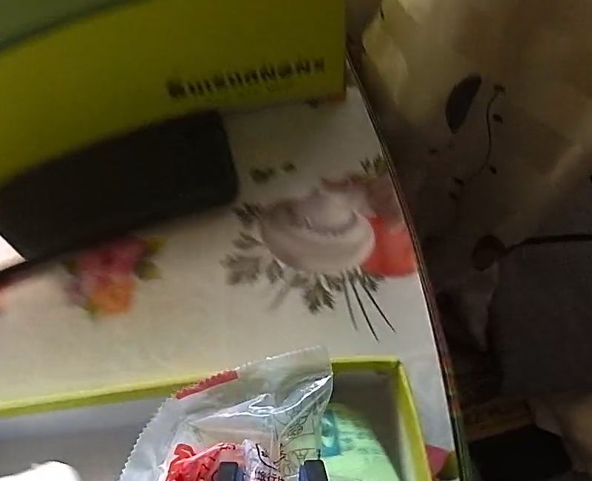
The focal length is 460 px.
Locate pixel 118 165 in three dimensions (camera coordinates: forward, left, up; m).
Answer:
(0.251, 0.101, 0.048)

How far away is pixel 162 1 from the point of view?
0.676 ft

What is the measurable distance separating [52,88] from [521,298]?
40.1 cm

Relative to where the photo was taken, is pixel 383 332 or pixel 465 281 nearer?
pixel 383 332

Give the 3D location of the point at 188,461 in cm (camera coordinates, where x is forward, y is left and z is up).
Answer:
(11.5, 3.1, -6.2)

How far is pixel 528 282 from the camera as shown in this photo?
383 mm

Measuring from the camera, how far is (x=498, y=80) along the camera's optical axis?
0.255 m

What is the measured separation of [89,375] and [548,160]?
0.295 meters

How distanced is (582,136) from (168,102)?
24.8 centimetres

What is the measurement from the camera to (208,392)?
0.127 metres

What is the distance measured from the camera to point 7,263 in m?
0.222

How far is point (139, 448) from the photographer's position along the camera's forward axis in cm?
12.1

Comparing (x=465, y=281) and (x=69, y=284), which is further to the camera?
(x=465, y=281)

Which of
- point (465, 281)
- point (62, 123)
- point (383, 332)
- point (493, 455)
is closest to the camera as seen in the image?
point (383, 332)

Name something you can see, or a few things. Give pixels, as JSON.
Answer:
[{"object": "clear crinkly packet", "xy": [236, 439]}]

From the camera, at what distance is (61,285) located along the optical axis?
219 mm

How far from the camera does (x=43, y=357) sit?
196 millimetres

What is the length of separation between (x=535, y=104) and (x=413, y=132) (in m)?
0.086
